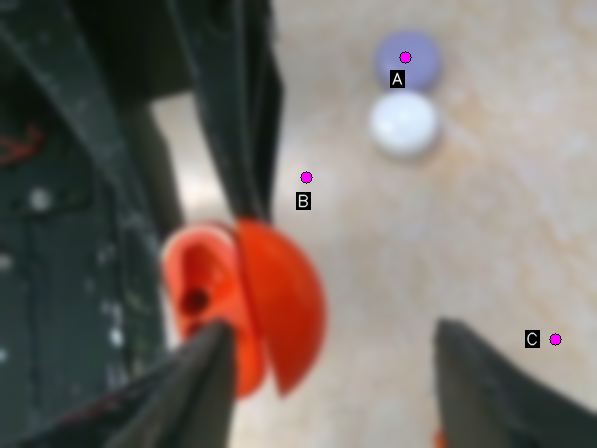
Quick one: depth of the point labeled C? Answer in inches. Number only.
16.4
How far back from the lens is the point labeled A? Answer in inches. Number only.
18.8
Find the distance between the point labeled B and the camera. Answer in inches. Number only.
18.8
